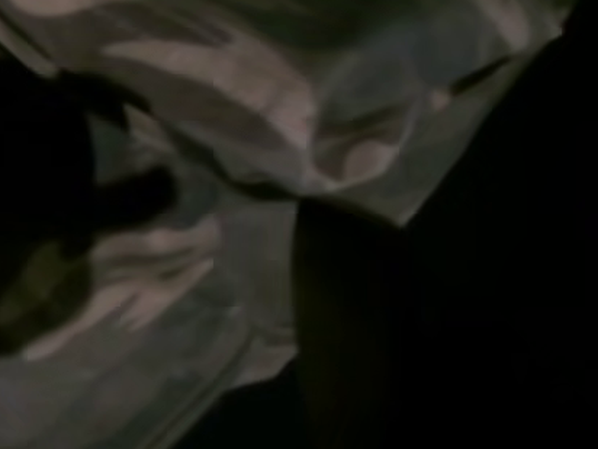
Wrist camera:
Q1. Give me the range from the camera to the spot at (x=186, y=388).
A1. 23.4 centimeters.

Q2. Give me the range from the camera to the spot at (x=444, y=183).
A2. 34.9 centimeters.

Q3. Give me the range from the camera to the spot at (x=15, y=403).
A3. 19.3 centimeters.

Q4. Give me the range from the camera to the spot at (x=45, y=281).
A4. 19.3 centimeters.

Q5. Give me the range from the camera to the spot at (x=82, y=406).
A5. 20.9 centimeters.

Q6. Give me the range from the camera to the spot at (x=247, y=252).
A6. 23.6 centimeters.

